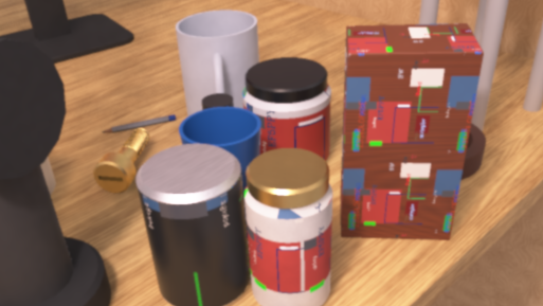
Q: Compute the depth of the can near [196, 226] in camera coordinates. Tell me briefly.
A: The depth is 37.9 centimeters.
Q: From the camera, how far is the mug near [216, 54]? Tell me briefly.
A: Somewhere near 60.4 centimeters.
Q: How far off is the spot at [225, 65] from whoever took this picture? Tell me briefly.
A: 62.1 centimeters or so.
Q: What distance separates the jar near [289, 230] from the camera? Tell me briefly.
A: Depth: 37.0 centimeters.
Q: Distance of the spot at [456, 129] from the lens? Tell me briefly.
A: Its depth is about 43.1 centimeters.
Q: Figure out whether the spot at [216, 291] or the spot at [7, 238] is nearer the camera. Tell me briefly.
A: The spot at [7, 238] is closer to the camera.
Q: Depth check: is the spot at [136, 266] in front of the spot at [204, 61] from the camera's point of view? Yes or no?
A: Yes
